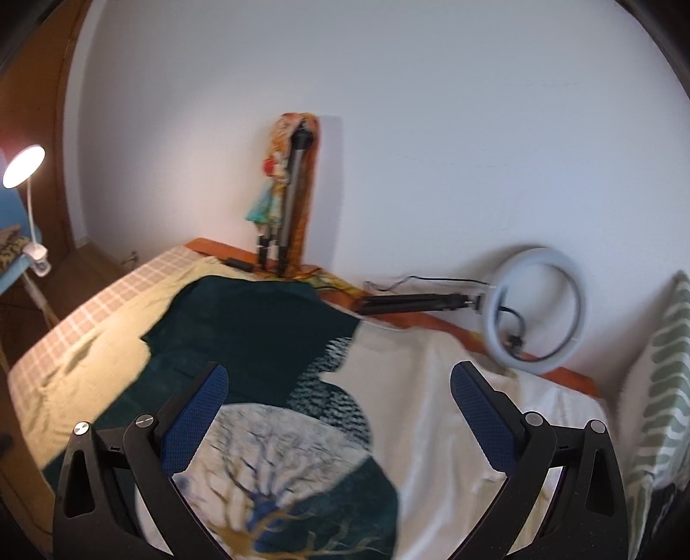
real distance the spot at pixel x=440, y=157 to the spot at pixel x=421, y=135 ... 1.9in
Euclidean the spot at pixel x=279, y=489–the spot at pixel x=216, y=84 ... 28.0in
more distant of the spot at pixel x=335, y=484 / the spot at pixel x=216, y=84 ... the spot at pixel x=216, y=84
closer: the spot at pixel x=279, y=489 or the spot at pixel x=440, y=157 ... the spot at pixel x=279, y=489
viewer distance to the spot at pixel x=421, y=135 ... 14.7in
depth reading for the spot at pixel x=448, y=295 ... 17.7in
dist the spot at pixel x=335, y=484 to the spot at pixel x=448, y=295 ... 14.1in
